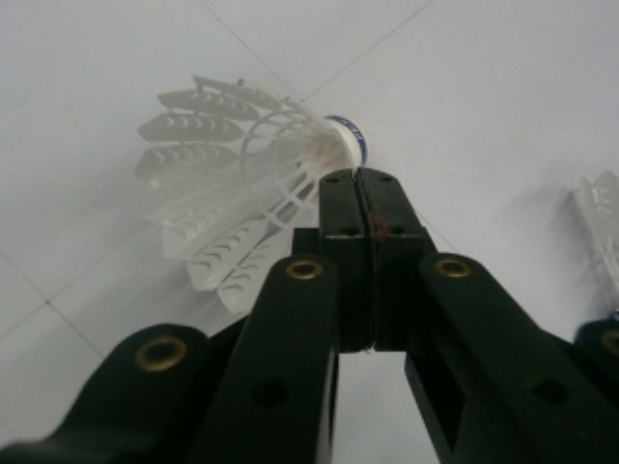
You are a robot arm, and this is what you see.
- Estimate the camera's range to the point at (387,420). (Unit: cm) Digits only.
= 14.9
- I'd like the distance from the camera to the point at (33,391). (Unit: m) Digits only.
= 0.133
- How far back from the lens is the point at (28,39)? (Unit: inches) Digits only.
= 6.5
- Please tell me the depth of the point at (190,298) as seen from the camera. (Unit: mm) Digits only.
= 147
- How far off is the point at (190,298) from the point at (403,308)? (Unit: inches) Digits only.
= 3.4
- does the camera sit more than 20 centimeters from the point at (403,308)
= no
